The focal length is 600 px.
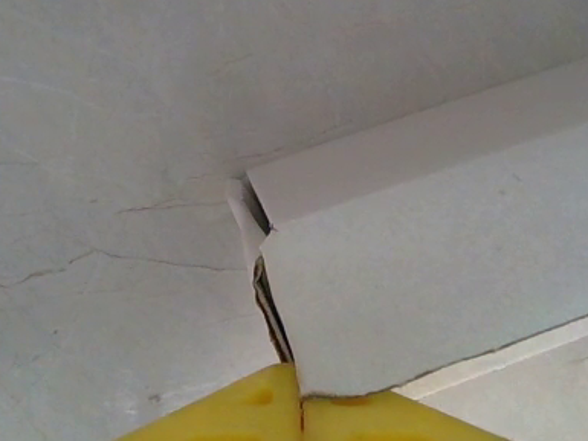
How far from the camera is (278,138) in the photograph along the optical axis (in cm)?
21.4

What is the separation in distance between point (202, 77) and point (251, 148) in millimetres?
30

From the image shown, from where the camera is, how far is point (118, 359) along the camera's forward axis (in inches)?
8.79

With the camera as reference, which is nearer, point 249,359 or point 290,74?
point 290,74

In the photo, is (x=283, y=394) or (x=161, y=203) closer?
(x=283, y=394)

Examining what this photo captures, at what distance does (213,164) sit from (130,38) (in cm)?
5.1

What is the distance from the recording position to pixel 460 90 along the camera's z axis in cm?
21.9

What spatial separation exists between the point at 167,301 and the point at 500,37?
0.156 meters

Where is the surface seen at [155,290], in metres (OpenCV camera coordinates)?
(-0.050, 0.025, 0.220)

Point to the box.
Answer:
(536, 249)

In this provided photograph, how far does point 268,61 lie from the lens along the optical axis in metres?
0.208

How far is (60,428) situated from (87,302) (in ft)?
0.161

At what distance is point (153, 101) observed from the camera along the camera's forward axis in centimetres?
20.5

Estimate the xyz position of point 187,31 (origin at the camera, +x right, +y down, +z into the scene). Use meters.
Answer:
(-0.037, -0.065, 0.202)

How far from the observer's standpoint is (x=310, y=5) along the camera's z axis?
0.673ft

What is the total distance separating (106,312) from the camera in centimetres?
21.9

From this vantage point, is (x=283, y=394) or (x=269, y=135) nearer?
(x=283, y=394)

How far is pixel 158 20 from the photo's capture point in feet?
0.655
